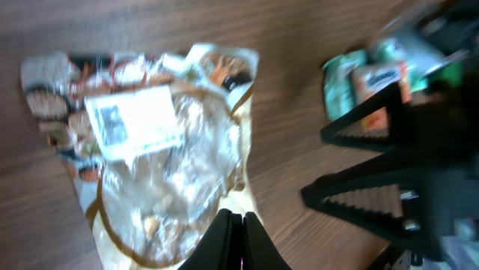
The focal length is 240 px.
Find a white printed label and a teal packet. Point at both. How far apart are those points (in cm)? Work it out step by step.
White printed label: pixel (132, 116), depth ≈ 15.2 cm
Teal packet: pixel (340, 101), depth ≈ 28.8 cm
Difference across the image ≈ 18.8 cm
Depth difference = 28.8 - 15.2 = 13.6 cm
Straight-line distance = √(difference across the image² + depth difference²) = √(18.8² + 13.6²) = 23.2 cm
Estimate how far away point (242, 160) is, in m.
0.220
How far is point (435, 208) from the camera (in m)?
0.117
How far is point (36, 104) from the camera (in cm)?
13.6
